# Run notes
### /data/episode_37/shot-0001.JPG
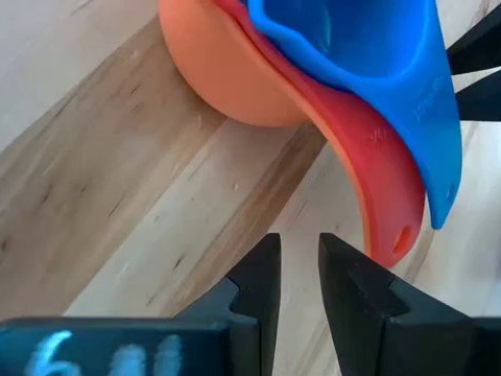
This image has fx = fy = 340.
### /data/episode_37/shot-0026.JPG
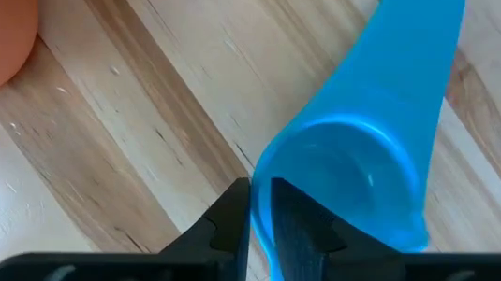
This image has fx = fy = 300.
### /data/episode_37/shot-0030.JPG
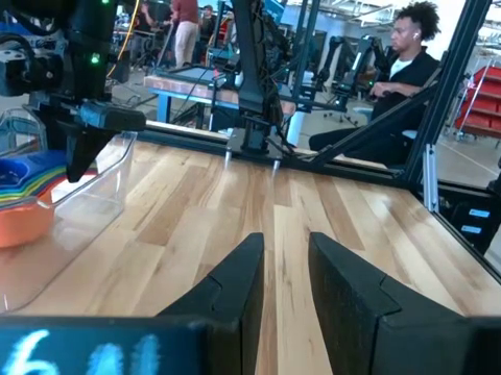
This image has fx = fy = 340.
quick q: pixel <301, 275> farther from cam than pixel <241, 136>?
No.
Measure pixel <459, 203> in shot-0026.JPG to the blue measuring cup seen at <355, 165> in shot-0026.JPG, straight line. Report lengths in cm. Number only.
5.6
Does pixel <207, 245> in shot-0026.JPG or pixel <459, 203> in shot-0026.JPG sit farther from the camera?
pixel <459, 203> in shot-0026.JPG
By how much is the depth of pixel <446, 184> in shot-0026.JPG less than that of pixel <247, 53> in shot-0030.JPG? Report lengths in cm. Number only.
48.2
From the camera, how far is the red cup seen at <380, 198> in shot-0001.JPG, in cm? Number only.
10.0
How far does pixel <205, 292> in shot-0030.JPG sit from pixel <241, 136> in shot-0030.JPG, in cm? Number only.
75.2
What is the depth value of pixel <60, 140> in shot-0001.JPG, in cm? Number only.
11.1
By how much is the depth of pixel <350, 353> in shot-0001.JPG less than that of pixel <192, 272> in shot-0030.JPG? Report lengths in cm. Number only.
29.7
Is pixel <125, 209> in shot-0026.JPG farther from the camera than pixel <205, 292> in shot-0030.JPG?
Yes.
